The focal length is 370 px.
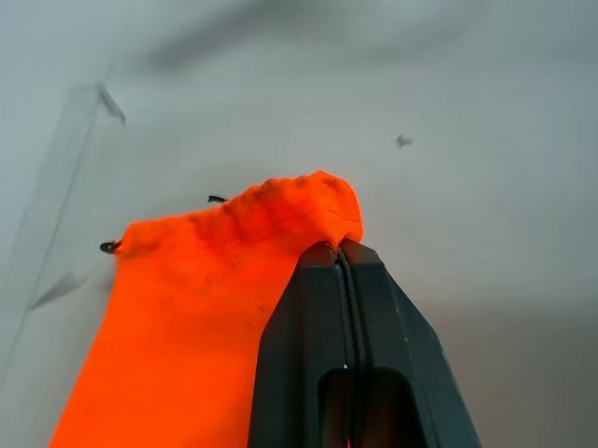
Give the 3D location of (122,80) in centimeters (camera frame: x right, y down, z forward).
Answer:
(-12.1, -9.9, 25.0)

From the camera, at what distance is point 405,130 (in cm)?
18.9

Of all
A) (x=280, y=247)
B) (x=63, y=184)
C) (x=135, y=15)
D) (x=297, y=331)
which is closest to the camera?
(x=297, y=331)

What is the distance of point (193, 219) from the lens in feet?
0.467

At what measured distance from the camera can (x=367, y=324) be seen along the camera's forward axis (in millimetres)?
63

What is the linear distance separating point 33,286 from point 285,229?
152 millimetres

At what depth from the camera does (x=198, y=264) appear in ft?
0.441

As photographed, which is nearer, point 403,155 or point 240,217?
point 240,217

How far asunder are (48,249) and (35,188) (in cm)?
4.8

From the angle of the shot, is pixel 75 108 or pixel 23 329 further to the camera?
pixel 75 108

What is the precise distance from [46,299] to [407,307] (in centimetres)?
18.6

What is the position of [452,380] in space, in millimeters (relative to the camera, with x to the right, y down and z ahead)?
(24, 25, 58)

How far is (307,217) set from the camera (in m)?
0.109

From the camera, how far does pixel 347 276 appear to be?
7.4cm

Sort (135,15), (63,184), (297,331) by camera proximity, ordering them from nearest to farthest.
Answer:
1. (297,331)
2. (63,184)
3. (135,15)

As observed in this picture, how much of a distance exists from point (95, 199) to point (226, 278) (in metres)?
0.125

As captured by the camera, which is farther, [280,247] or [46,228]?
[46,228]

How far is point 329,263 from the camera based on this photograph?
78 millimetres

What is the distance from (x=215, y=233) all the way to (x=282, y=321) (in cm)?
7.4

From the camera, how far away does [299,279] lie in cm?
7.5

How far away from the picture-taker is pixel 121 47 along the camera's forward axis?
0.268 m

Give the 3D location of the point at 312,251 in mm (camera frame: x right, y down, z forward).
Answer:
(3, 6, 88)
